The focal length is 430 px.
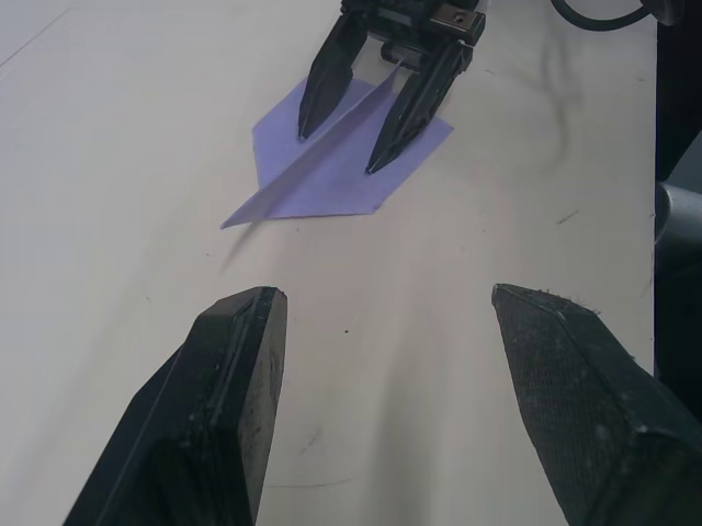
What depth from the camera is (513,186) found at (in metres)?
0.23

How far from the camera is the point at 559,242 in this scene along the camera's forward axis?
0.21m

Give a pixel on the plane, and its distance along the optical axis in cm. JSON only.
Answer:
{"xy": [329, 182], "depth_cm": 22.8}

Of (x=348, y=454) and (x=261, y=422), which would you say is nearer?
(x=261, y=422)

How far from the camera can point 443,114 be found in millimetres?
248

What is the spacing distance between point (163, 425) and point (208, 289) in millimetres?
155

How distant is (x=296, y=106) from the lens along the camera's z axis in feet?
0.83

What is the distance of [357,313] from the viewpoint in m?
0.19

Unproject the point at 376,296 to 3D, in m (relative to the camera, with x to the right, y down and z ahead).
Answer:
(0.011, 0.016, 0.198)

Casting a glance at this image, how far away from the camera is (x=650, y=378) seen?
61mm

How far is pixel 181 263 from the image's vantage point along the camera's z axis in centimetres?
21.2

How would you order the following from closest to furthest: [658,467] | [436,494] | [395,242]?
[658,467] → [436,494] → [395,242]

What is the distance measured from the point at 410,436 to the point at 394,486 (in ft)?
0.06

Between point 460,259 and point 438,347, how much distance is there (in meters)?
0.05

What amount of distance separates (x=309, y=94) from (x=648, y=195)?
187 millimetres

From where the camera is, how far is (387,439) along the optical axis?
168mm

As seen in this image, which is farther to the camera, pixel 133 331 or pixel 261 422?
pixel 133 331

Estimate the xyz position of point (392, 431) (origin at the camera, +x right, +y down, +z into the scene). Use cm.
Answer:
(1.6, 6.6, 16.9)
